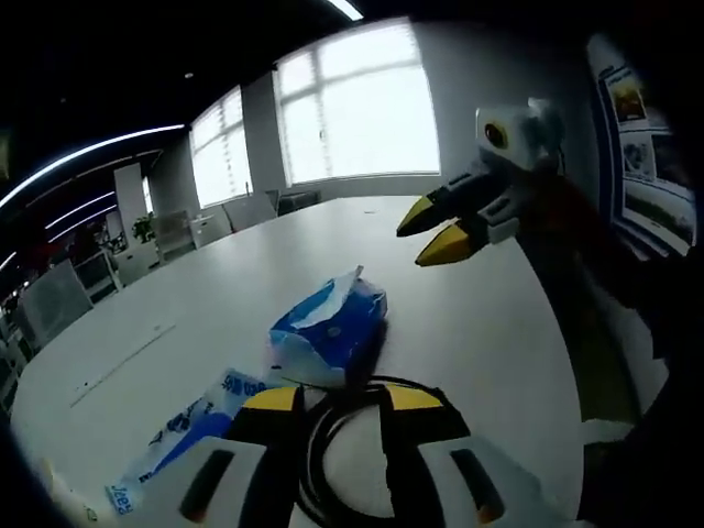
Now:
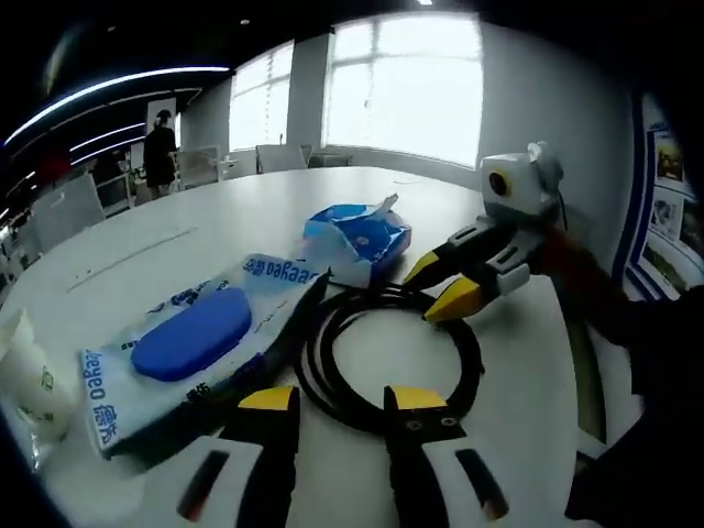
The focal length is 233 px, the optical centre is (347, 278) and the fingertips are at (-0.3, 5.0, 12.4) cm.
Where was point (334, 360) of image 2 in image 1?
[324, 472]
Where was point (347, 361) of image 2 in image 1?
[336, 469]
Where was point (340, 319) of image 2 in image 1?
[328, 426]
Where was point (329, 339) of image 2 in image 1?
[320, 451]
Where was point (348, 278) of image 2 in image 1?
[325, 381]
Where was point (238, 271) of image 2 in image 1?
[219, 389]
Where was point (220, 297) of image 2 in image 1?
[209, 422]
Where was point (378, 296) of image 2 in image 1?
[363, 393]
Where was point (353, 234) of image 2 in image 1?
[323, 328]
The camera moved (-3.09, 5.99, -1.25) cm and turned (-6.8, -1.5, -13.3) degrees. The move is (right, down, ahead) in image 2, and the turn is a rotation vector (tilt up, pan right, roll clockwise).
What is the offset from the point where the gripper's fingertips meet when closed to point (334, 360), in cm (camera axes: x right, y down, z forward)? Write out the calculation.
Match in image 1: (324, 472)
Lens distortion: too large to triangulate
Estimated depth ≈ 15.1 cm
Right of the camera ≈ -0.9 cm
Down from the camera ≈ 5.5 cm
From the fingertips = (right, down, depth) - fingertips = (-0.9, 5.5, 15.1) - (-0.3, 5.0, 12.4) = (-0.6, 0.5, 2.7) cm
Is that point where the fingertips would close? no
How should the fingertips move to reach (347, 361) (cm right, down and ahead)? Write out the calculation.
Match in image 1: (336, 469)
Lens distortion: too large to triangulate
Estimated depth ≈ 15.1 cm
Right of the camera ≈ 0.0 cm
Down from the camera ≈ 5.6 cm
From the fingertips = (right, down, depth) - fingertips = (0.0, 5.6, 15.1) - (-0.3, 5.0, 12.4) = (0.3, 0.6, 2.7) cm
Is that point where the fingertips would close? no
